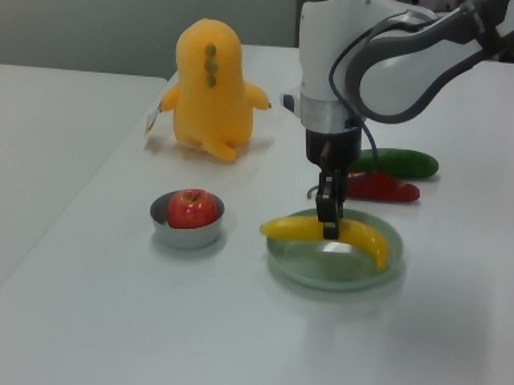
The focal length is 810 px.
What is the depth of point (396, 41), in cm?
91.0
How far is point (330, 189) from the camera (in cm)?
110.6
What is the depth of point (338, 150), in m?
1.085
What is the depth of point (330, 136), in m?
1.106
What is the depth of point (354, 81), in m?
0.936
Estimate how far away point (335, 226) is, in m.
1.172
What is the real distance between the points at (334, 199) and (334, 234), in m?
0.089
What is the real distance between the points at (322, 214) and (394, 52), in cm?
29.0
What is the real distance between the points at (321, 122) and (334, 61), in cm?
8.7
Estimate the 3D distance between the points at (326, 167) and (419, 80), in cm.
22.6
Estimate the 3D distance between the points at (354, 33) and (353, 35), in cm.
0.2
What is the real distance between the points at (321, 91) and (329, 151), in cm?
8.8
